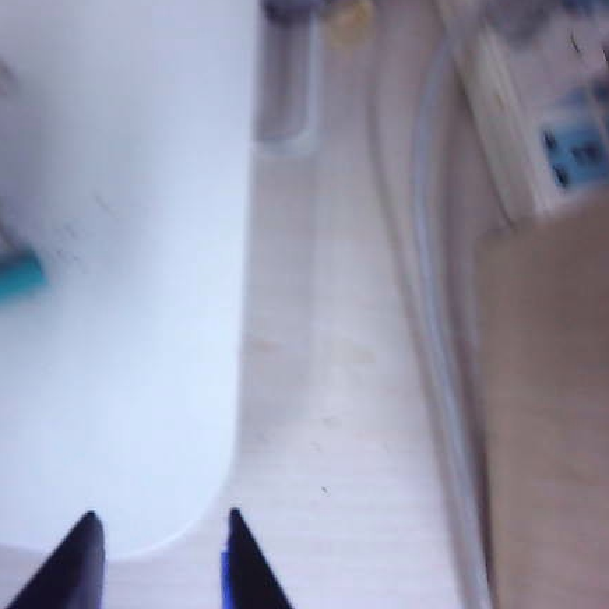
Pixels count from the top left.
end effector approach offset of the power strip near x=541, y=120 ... 10.7 in.
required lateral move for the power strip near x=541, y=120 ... Right.
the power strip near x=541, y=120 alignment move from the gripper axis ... 6.7 in right, 1.1 in down.
